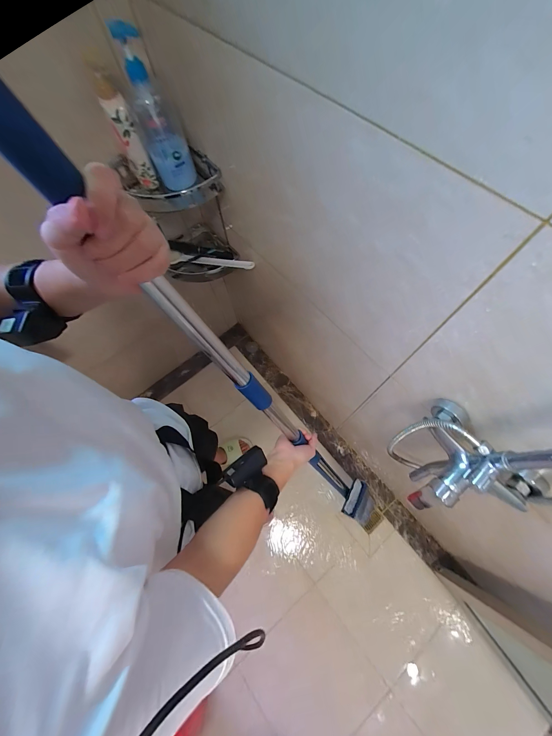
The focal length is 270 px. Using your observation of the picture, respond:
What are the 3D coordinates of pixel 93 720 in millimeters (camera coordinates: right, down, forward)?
(-96, 184, 142)

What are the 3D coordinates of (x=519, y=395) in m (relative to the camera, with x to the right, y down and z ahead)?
(0.343, 0.039, 0.382)

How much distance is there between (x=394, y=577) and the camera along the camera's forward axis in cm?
106.0

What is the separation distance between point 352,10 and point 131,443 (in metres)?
0.582

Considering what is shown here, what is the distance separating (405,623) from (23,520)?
1362 millimetres

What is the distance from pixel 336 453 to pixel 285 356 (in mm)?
502

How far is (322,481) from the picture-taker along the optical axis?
118.8 cm

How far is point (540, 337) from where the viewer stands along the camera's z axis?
30.8 cm

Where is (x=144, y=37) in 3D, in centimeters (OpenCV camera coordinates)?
(-18.5, -46.7, 38.4)

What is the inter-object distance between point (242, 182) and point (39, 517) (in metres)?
0.682

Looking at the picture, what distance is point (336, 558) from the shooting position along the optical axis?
3.585 ft

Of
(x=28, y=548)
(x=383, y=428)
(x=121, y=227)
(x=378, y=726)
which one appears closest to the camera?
(x=28, y=548)

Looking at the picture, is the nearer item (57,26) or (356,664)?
(57,26)

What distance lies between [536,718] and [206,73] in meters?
2.003

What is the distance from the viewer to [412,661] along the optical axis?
986 mm

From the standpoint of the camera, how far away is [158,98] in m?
0.466

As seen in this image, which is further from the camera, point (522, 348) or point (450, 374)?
point (450, 374)

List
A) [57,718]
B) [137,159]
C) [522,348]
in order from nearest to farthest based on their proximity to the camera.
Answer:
1. [57,718]
2. [522,348]
3. [137,159]

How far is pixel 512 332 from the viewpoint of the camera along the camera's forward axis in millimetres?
327

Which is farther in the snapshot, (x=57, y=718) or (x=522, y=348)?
(x=522, y=348)

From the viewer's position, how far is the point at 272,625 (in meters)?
1.022

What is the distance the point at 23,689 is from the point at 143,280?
0.252 metres

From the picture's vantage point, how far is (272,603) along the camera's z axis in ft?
3.457
